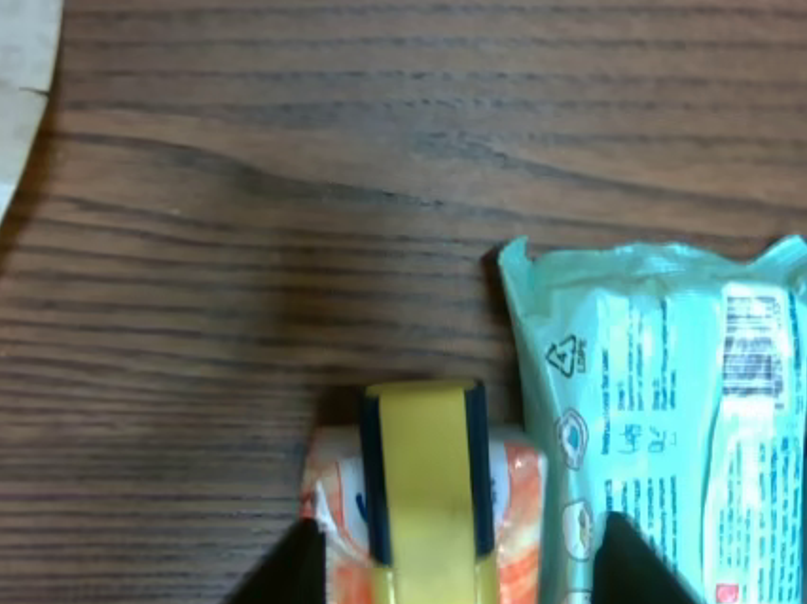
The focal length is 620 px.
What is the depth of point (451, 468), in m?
0.111
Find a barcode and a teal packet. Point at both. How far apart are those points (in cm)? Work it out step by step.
Barcode: at (753, 364), depth ≈ 14.2 cm
Teal packet: at (667, 332), depth ≈ 13.8 cm
Gap in the image plane ≈ 2.3 cm
Depth gap = 14.2 − 13.8 = 0.4 cm
Total distance = √(gap in the image plane² + depth gap²) = √(2.3² + 0.4²) = 2.3 cm
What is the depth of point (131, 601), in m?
0.145
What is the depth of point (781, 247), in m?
0.158
